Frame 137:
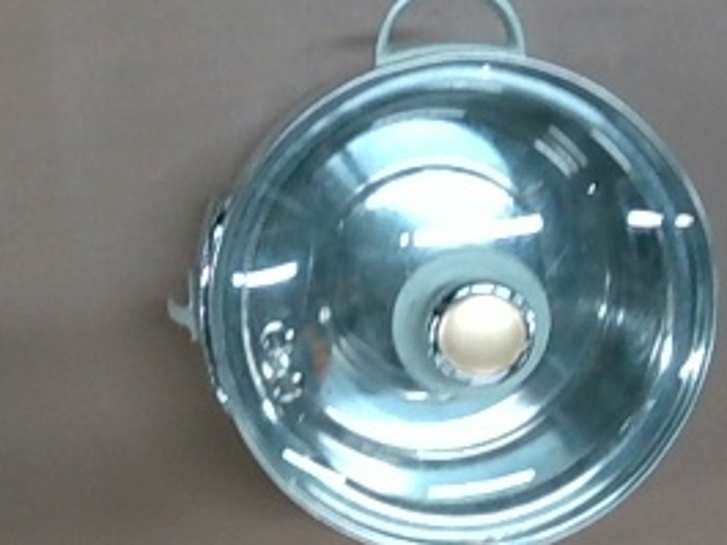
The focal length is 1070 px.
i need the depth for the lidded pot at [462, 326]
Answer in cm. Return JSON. {"estimate_cm": 45.2}
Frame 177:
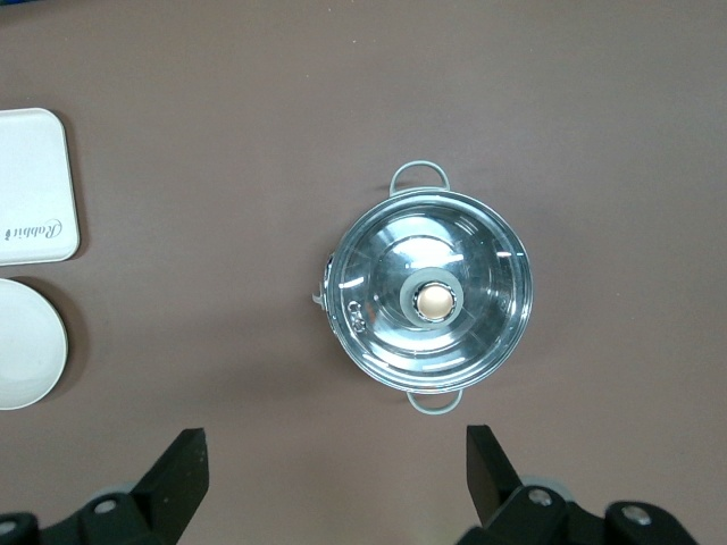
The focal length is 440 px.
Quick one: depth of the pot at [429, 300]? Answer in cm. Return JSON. {"estimate_cm": 46.5}
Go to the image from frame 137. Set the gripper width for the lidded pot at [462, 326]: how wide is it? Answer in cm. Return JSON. {"estimate_cm": 24.5}
